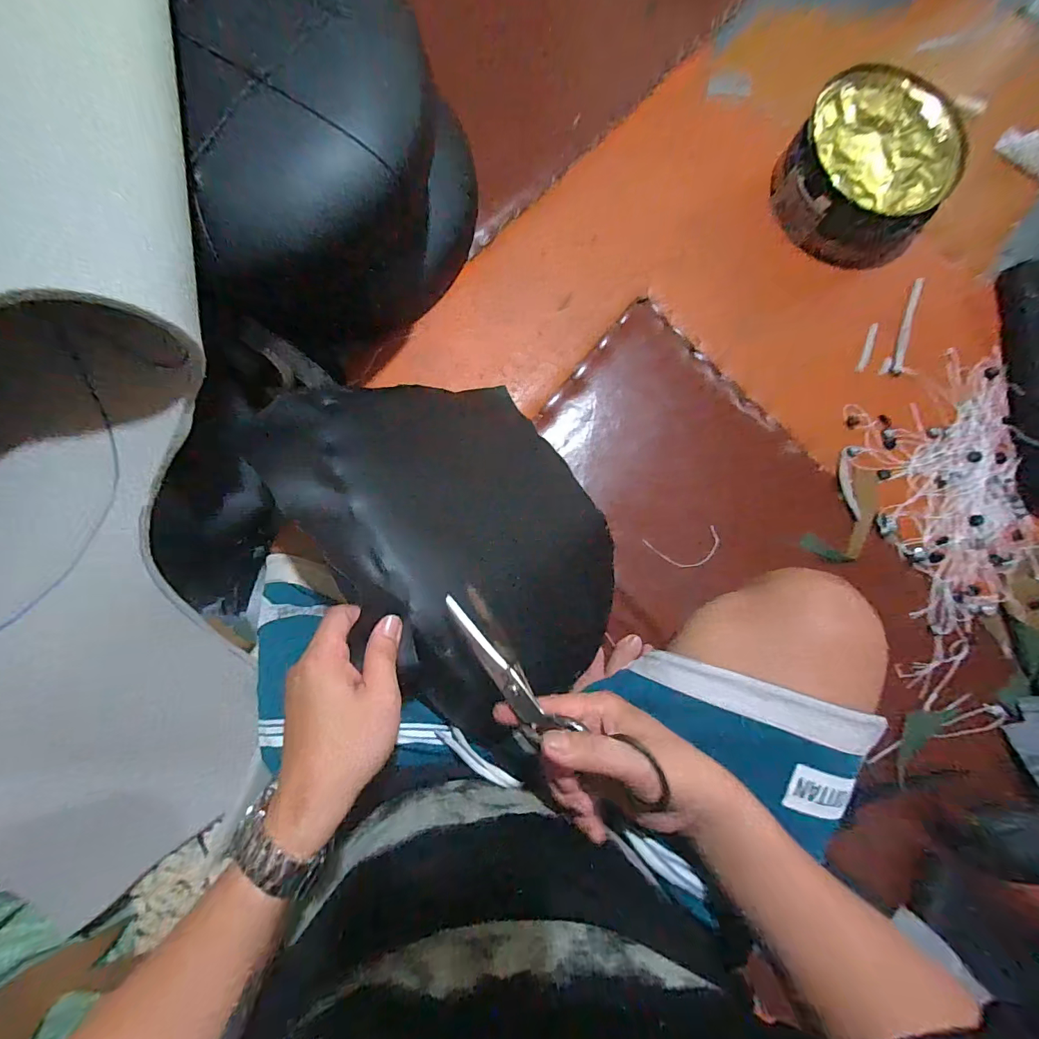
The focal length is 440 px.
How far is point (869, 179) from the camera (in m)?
0.706
